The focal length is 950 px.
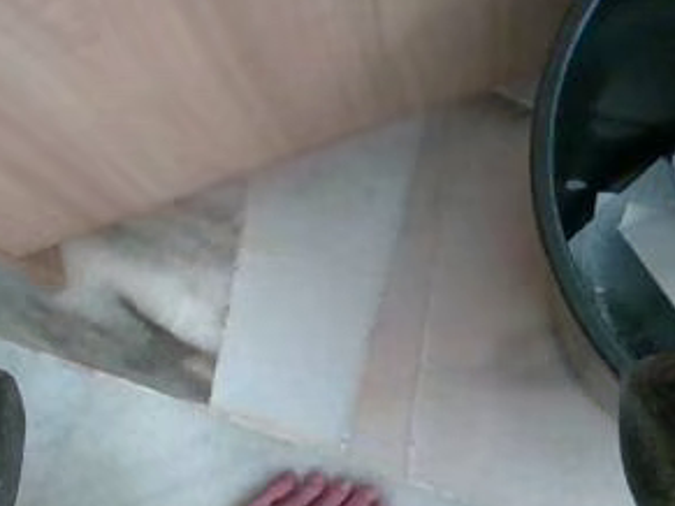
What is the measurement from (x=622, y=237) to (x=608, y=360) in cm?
25.8

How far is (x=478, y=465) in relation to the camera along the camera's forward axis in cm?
63.7

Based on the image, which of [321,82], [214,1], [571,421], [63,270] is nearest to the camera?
[214,1]

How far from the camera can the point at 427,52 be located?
1.757 feet

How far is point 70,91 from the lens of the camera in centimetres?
44.3

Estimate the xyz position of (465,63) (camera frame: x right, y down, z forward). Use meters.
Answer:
(0.073, -0.110, 0.569)

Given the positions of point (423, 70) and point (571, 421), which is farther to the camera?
point (571, 421)

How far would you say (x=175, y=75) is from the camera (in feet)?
1.52

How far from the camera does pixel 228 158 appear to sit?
59.6 centimetres

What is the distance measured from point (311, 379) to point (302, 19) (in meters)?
0.29

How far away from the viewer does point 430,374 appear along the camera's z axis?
0.66m

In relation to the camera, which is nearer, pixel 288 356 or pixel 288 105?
pixel 288 105

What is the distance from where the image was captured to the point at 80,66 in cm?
42.3

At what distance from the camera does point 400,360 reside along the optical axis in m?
0.66

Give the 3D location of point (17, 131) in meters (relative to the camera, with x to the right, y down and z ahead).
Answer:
(-0.159, -0.061, 0.459)

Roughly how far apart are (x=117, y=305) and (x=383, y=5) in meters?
0.34

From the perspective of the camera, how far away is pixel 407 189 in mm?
690

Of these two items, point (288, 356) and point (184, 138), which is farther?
point (288, 356)

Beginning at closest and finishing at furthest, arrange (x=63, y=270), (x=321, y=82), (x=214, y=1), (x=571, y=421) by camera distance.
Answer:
(x=214, y=1) → (x=321, y=82) → (x=571, y=421) → (x=63, y=270)

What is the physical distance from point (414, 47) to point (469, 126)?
0.18m

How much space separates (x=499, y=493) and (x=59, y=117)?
376mm

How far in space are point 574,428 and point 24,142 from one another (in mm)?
394

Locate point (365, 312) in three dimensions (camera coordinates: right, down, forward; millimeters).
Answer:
(19, 42, 674)
